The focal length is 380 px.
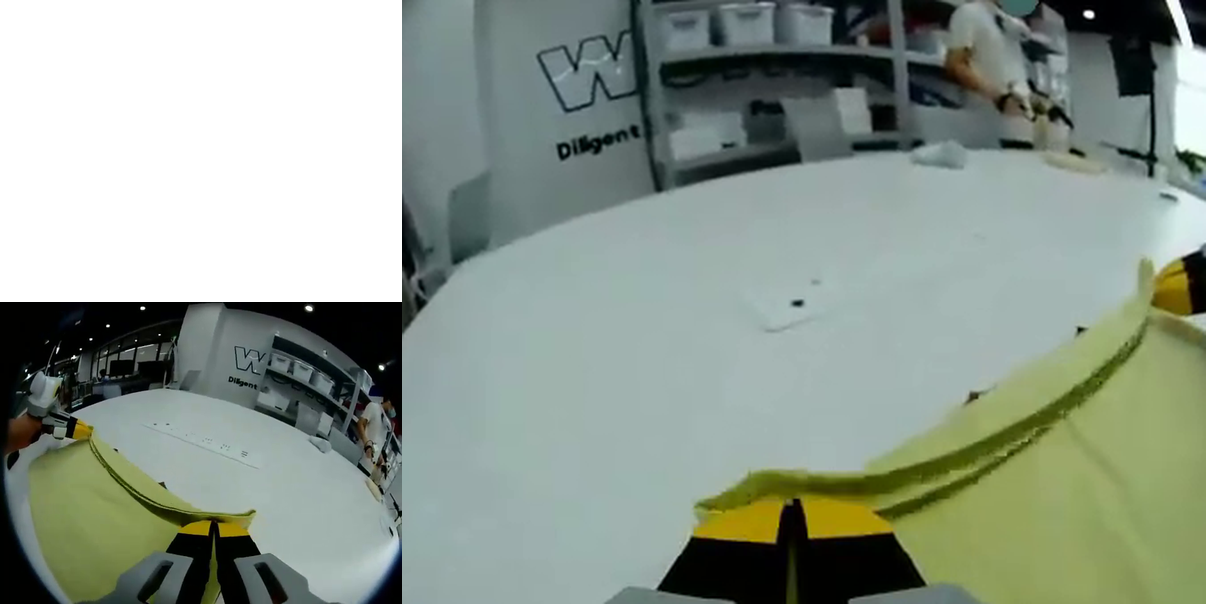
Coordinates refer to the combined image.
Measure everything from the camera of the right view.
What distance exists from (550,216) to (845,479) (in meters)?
2.44

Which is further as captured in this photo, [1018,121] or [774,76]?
[774,76]

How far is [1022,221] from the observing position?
0.43 metres

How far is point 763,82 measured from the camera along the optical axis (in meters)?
2.30

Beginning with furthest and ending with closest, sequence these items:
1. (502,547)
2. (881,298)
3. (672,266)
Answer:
(672,266)
(881,298)
(502,547)

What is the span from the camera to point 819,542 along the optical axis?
78mm

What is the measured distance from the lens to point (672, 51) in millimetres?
1479

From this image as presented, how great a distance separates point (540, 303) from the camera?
0.32 meters

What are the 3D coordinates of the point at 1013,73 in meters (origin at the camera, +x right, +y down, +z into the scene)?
(0.871, -0.955, 1.182)

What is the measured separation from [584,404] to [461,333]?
0.830 ft

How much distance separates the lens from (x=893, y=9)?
1.81 meters

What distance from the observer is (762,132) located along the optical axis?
2.44 meters

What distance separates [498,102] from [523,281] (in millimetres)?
2134

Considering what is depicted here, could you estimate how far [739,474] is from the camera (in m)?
0.15

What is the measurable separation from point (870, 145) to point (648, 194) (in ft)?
4.65

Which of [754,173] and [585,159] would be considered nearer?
[754,173]

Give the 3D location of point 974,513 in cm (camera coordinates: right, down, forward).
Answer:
(6.2, 7.4, 10.9)

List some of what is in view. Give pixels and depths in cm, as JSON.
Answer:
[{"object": "person", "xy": [1002, 54], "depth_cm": 114.5}, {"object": "yellow-green garment", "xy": [1081, 488], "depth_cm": 10.5}, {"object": "white table", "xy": [655, 344], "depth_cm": 23.9}]
